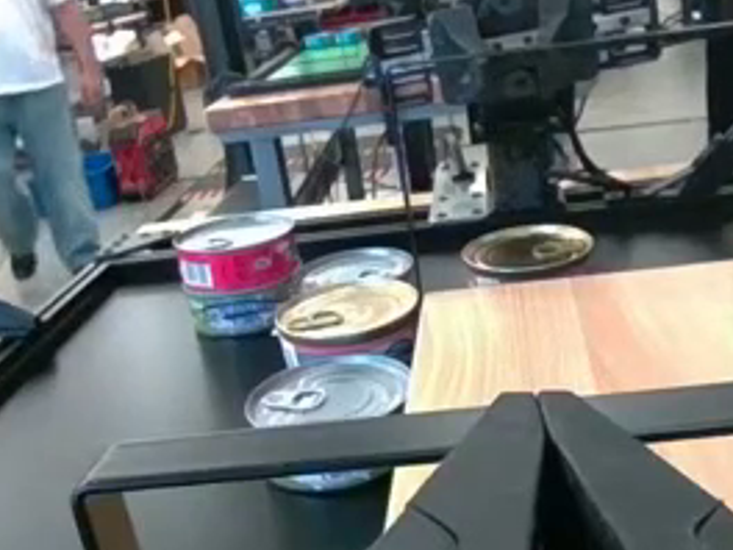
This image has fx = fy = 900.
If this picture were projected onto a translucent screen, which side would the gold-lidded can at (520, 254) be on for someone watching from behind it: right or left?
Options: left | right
left
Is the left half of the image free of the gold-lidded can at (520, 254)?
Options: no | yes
yes
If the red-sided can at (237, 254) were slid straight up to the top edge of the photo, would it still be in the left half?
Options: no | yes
yes
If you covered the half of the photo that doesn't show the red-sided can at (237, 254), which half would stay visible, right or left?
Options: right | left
left
